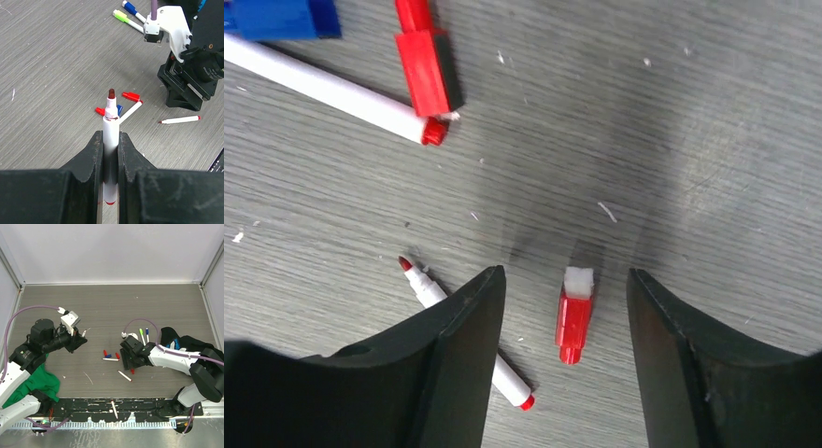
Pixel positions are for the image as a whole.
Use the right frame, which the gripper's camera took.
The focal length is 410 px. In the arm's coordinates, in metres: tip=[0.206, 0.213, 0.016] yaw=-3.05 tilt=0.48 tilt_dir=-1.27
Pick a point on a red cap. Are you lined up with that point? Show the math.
Red cap: pixel (574, 318)
Spot straight below the gripper: (563, 276)
Error right in the image: about 0.004 m
Error up in the image: about -0.014 m
Image right, in the arm's axes = (cos(yaw), sin(yaw)) = (cos(-3.05), sin(-3.05)) = (-0.996, -0.091)
Image up, in the arm's axes = (-sin(yaw), cos(yaw)) = (0.091, -0.996)
Move = error right * image right + error up * image up = 0.004 * (-0.996, -0.091) + (-0.014) * (0.091, -0.996) = (-0.005, 0.014) m
Target = tip + move = (0.206, 0.213) + (-0.005, 0.014) = (0.201, 0.227) m
Length of the move = sqrt((-0.005)^2 + 0.014^2) = 0.015 m
Lined up (within 0.02 m)? 0.015 < 0.02, so yes
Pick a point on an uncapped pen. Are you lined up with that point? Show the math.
Uncapped pen: pixel (425, 286)
Spot straight below the gripper: (563, 276)
Error right in the image: about -0.055 m
Error up in the image: about -0.007 m
Image right, in the arm's axes = (cos(yaw), sin(yaw)) = (cos(-3.05), sin(-3.05)) = (-0.996, -0.091)
Image up, in the arm's axes = (-sin(yaw), cos(yaw)) = (0.091, -0.996)
Move = error right * image right + error up * image up = -0.055 * (-0.996, -0.091) + (-0.007) * (0.091, -0.996) = (0.054, 0.012) m
Target = tip + move = (0.206, 0.213) + (0.054, 0.012) = (0.260, 0.225) m
Length of the move = sqrt(0.054^2 + 0.012^2) = 0.055 m
Lined up (within 0.02 m)? 0.055 >= 0.02, so no
